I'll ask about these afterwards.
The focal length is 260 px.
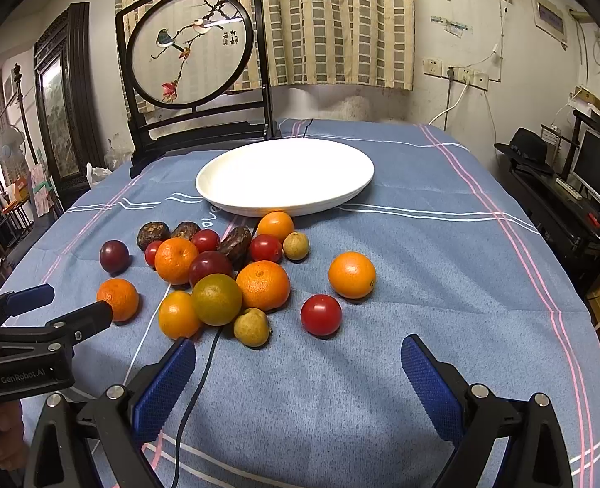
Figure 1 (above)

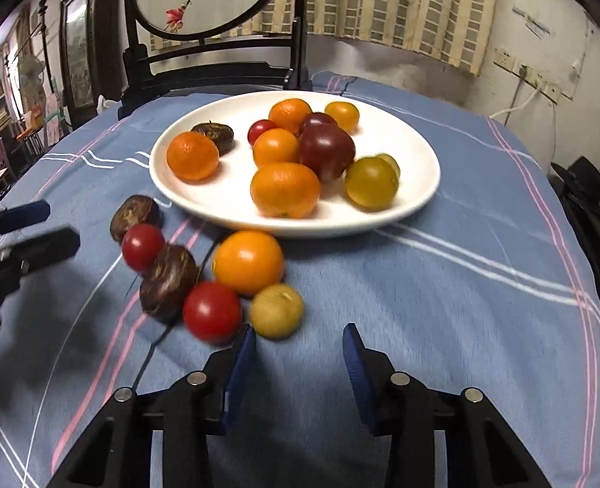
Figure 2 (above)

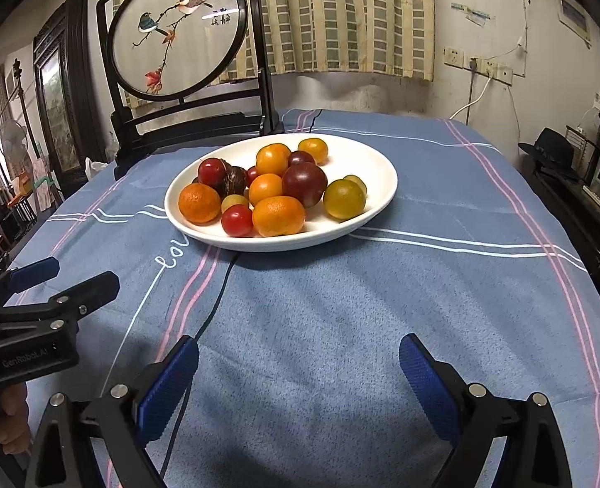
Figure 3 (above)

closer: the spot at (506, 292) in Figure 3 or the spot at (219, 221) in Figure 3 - The spot at (506, 292) in Figure 3
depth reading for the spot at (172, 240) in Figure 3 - 24.5 cm
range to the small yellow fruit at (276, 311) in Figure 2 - 11.3 cm
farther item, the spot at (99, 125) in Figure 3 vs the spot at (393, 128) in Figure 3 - The spot at (99, 125) in Figure 3
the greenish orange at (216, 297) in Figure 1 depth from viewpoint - 16.2 cm
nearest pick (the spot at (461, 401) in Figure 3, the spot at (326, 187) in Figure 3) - The spot at (461, 401) in Figure 3
